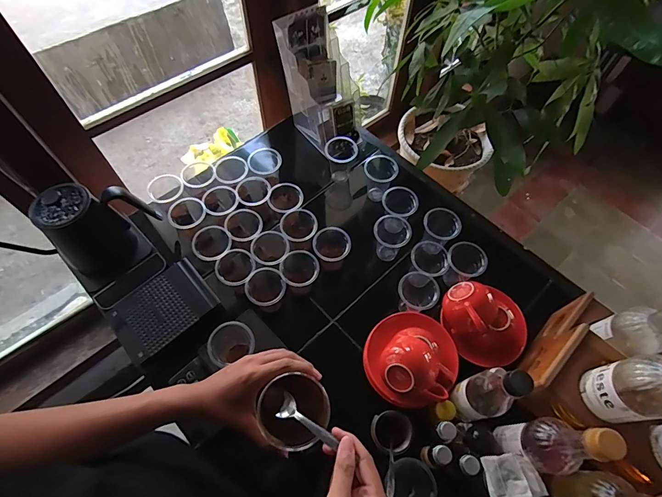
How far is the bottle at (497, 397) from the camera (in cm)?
54.0
